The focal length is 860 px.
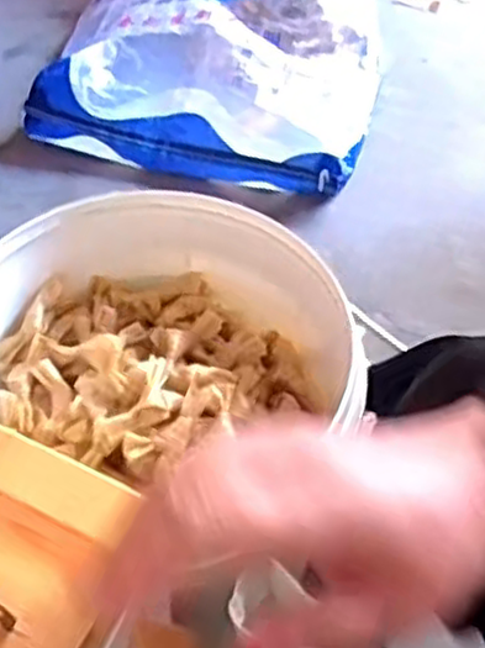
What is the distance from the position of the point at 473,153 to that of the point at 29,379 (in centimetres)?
84.2

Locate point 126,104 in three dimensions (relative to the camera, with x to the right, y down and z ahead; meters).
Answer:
(-0.167, -0.315, 1.212)

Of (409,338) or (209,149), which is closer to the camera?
(409,338)

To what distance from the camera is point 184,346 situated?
0.679 meters

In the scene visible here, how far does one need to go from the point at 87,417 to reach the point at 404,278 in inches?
22.73

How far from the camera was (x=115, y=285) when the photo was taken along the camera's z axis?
73.7cm

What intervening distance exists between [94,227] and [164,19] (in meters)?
0.643

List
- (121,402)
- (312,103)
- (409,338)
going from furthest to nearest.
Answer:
1. (312,103)
2. (409,338)
3. (121,402)

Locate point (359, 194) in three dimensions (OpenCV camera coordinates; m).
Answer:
(0.157, -0.173, 1.148)

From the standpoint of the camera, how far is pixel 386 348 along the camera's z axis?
1.033 meters

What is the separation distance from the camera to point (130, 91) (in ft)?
3.969

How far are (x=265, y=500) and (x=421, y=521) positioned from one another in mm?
51

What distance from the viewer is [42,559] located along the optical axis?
365 millimetres

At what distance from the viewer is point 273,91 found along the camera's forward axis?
45.74 inches

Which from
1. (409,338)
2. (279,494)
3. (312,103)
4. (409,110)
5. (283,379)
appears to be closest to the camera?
(279,494)

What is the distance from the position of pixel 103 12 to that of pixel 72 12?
0.211 m

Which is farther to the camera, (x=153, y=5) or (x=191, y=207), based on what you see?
(x=153, y=5)

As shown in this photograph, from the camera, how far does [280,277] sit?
2.303ft

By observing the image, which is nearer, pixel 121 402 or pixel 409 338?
pixel 121 402

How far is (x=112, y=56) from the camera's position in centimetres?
120.7

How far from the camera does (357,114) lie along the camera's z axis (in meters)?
1.248

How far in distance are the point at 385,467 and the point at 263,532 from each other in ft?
0.175

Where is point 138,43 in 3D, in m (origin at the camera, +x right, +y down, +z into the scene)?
(-0.148, -0.400, 1.200)
